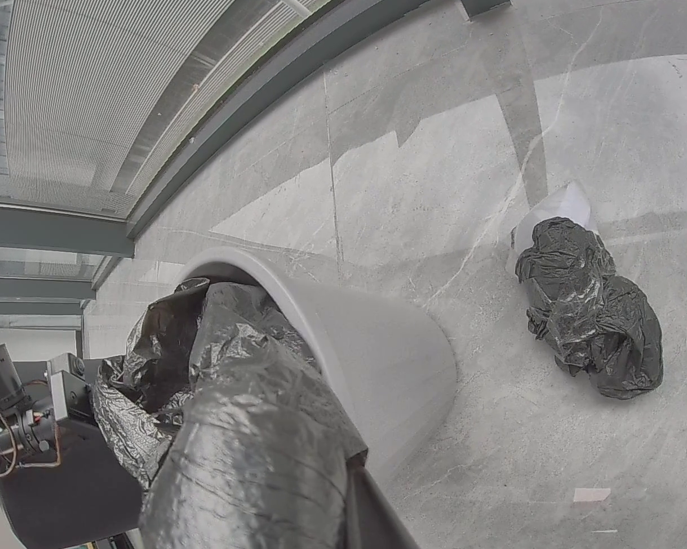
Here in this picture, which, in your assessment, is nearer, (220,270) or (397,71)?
(220,270)

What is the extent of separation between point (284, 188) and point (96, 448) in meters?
0.505

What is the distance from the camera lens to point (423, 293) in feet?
1.096

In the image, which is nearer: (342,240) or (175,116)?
(342,240)

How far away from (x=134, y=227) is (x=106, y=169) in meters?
0.341

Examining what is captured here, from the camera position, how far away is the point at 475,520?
250 millimetres

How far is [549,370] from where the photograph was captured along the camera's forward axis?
0.241 meters

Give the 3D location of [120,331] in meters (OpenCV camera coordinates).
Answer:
(-1.173, 0.272, 1.273)

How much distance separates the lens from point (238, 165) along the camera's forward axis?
0.625 metres

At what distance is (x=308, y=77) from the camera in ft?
1.672

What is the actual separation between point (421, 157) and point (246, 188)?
0.388 m

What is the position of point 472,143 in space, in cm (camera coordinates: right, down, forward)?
(14.7, -15.2, 31.1)

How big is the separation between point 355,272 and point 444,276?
0.404ft

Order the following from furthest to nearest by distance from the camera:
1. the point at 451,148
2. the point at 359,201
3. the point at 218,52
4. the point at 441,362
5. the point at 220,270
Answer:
the point at 218,52, the point at 359,201, the point at 451,148, the point at 441,362, the point at 220,270

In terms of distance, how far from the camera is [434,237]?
1.089ft

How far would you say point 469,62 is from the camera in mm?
316

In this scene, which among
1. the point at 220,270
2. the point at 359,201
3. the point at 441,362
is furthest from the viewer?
the point at 359,201

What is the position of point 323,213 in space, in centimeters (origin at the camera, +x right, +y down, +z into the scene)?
(-3.0, -9.3, 44.5)

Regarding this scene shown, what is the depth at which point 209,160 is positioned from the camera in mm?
725

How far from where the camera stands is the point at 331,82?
470 mm

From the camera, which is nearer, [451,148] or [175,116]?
[451,148]

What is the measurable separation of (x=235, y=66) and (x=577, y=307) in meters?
0.715

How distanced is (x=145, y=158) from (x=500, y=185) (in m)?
0.952
